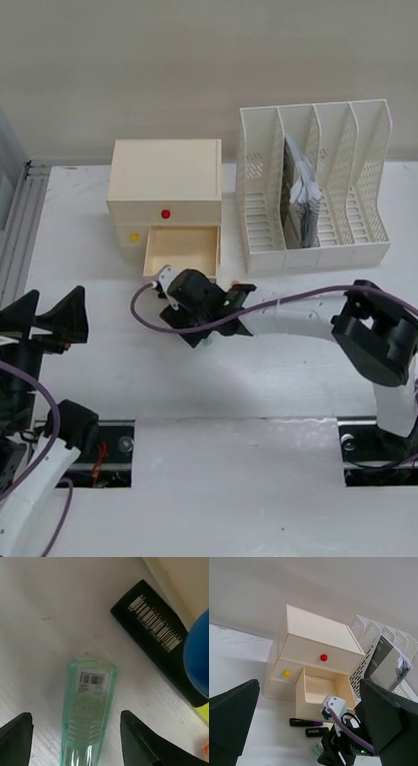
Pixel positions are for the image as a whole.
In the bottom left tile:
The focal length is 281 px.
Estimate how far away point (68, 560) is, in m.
0.144
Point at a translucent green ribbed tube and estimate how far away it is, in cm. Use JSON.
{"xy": [89, 690], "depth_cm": 14.9}
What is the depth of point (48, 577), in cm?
14.6
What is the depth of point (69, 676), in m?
0.155
